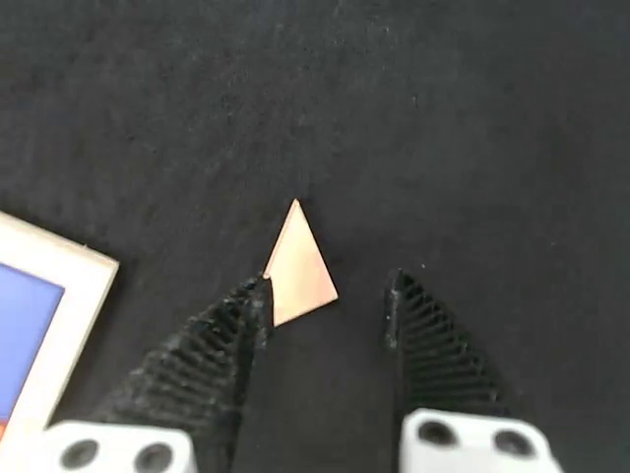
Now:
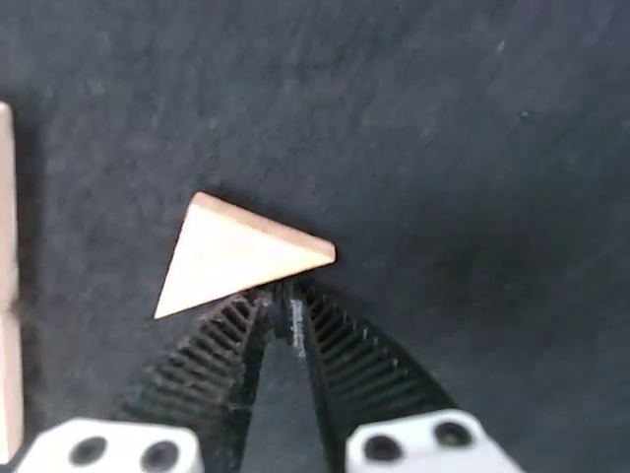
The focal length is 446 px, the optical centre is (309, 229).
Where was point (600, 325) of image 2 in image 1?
hidden
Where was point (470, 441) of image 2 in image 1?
on the gripper
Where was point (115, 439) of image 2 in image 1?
on the gripper
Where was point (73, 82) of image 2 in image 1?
[175, 249]
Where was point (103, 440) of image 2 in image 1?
on the gripper
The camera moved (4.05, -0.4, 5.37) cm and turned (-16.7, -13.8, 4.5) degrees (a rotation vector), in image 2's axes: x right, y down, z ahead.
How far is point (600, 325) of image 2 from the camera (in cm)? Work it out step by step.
In image 1: hidden, so can't triangulate
Depth by eye ≈ 11.8 cm
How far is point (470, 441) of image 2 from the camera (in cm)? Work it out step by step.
In image 1: it moves with the camera, so can't triangulate
Depth by eye ≈ 7.6 cm
